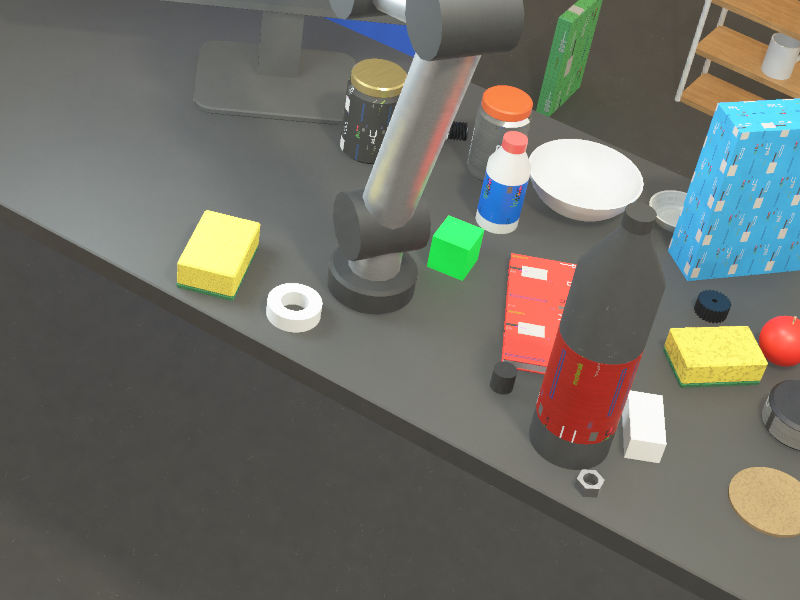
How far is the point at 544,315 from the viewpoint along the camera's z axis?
1.678 metres

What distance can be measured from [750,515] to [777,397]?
15.9 cm

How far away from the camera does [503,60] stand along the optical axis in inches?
141.12

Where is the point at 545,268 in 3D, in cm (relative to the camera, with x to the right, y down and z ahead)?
(17.5, -3.8, 174.3)

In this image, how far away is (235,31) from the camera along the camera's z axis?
207.0 cm

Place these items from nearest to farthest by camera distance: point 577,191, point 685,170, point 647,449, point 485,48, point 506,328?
point 485,48
point 647,449
point 506,328
point 577,191
point 685,170

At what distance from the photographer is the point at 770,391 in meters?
1.607

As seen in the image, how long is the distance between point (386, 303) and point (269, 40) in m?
0.488

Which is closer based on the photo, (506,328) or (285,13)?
(506,328)

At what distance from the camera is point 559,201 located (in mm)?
1793

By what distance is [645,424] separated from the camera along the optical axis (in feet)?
5.053

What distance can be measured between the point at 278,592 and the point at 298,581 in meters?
0.039

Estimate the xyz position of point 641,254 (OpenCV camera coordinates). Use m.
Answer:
(0.227, -0.043, 1.357)

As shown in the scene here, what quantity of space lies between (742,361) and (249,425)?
1.134 meters

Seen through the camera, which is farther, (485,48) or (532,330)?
(532,330)

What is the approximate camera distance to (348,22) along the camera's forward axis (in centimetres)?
275.4

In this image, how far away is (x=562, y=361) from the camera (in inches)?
56.87
